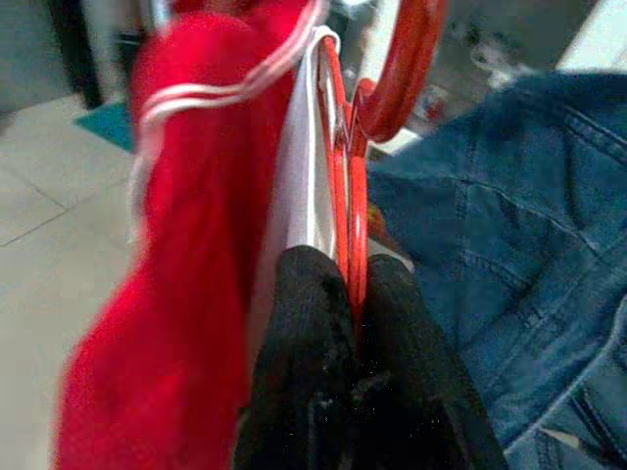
Q: distance between the surface at (588, 218) and the surface at (362, 151)?
=> Roughly 193 millimeters.
Q: distance between the surface at (608, 112) and the surface at (603, 218)?
=> Roughly 58 millimeters.
Q: distance between the surface at (533, 283) and the surface at (68, 206)?
=> Roughly 1139 millimeters.
